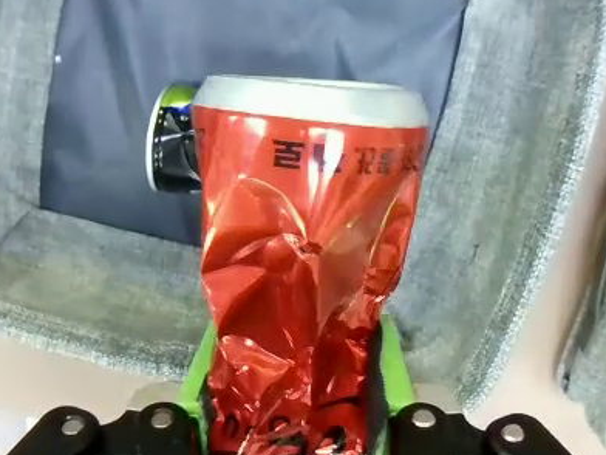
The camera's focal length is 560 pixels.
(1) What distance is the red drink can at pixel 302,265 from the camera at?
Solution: 11.0 cm
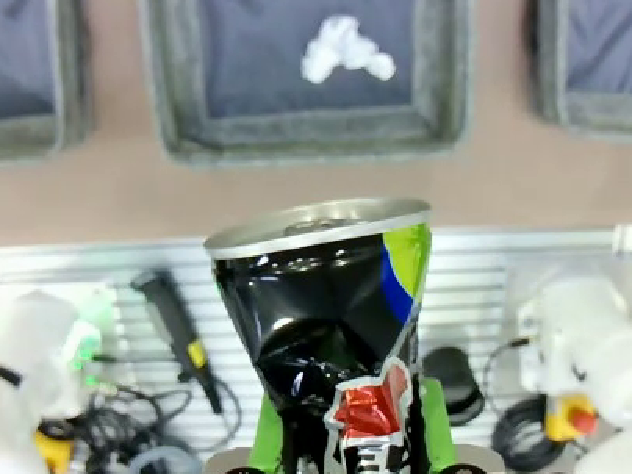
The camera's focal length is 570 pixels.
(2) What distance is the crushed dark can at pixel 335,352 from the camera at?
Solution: 11.3 cm
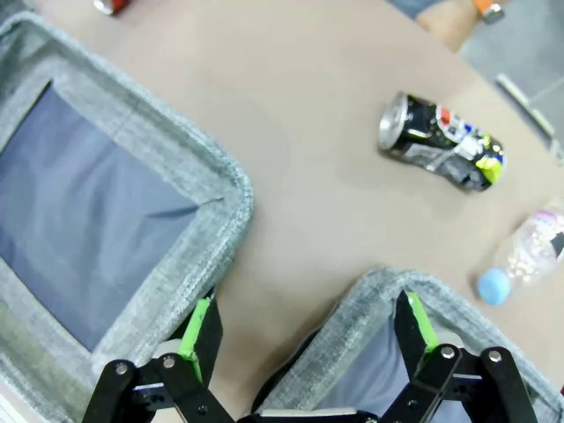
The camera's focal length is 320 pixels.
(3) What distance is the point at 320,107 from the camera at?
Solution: 26.8 cm
